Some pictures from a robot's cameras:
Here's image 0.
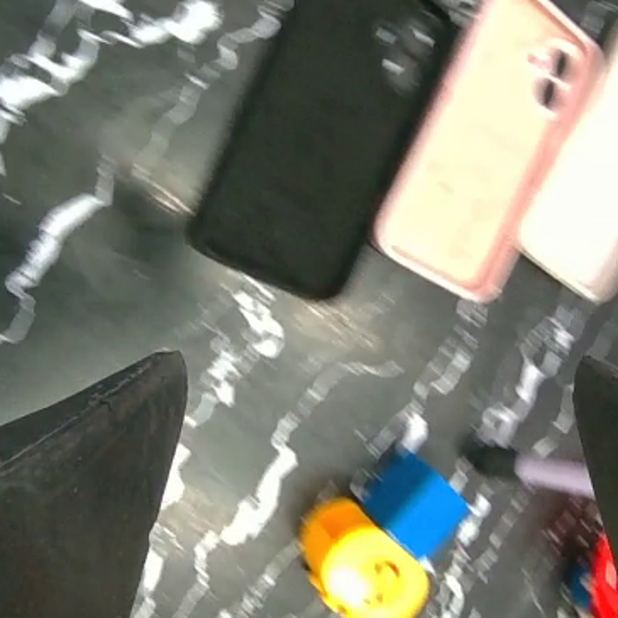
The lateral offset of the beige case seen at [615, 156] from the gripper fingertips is 13.3 cm to the right.
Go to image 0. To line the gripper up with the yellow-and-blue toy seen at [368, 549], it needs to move 0.7 cm to the left.
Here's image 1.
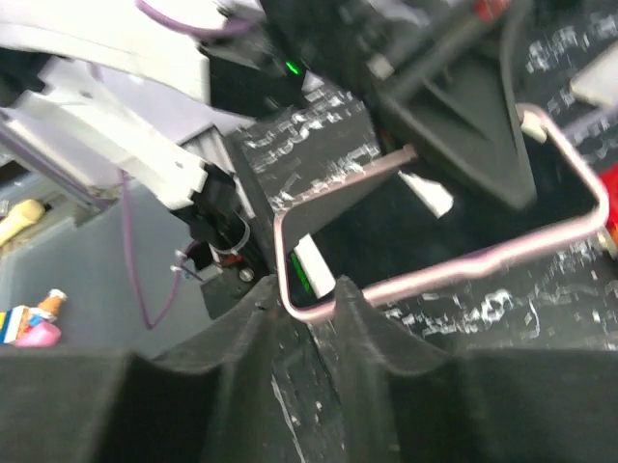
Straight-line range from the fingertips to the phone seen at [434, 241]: 6.9 cm.
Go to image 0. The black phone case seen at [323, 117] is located 18.1 cm from the end effector's fingertips.
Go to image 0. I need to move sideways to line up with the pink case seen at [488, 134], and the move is 5.3 cm to the right.
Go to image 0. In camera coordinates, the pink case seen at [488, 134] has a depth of 33.8 cm.
